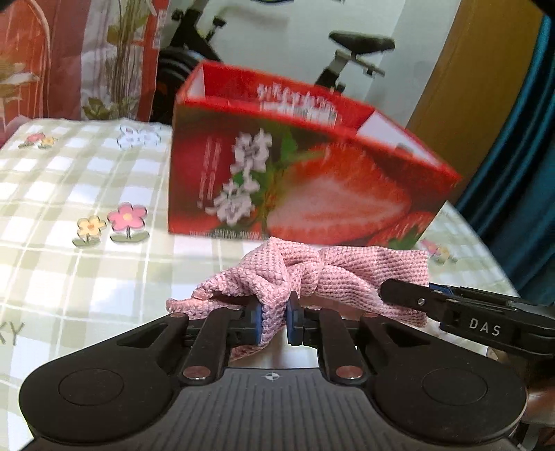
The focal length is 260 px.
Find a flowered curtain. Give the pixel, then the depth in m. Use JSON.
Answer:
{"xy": [87, 59], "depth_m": 0.392}

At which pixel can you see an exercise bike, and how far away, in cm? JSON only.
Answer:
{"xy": [346, 56], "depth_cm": 77.0}

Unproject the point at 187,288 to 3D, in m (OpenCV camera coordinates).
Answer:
(-0.070, 0.043, 0.198)

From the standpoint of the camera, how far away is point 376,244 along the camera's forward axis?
29.6 cm

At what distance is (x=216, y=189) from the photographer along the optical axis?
206 mm

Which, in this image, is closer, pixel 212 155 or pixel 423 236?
pixel 212 155

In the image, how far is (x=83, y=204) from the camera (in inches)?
8.71

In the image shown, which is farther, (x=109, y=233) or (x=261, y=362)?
(x=109, y=233)

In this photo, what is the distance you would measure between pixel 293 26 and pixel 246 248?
1188mm

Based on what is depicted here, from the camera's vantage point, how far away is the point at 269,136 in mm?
182

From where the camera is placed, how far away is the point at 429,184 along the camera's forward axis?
0.242 metres

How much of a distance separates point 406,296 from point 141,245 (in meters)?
0.222

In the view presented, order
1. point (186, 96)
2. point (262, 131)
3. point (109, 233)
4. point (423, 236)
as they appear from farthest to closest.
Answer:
point (423, 236)
point (109, 233)
point (262, 131)
point (186, 96)

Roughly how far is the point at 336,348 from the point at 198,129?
0.531 ft

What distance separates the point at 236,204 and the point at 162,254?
0.259ft

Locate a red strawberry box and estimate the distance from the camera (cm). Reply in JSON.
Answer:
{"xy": [295, 173], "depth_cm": 20.8}

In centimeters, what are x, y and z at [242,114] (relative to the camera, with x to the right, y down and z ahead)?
(-2.3, -8.4, 16.6)

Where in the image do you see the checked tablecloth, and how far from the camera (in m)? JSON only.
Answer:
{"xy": [87, 271], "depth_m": 0.175}

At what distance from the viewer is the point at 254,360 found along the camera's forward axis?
6.53 inches

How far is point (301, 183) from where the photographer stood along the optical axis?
0.709ft

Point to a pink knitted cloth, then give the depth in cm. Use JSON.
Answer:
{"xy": [312, 278], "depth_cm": 17.2}

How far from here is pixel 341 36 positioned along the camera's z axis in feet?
2.356
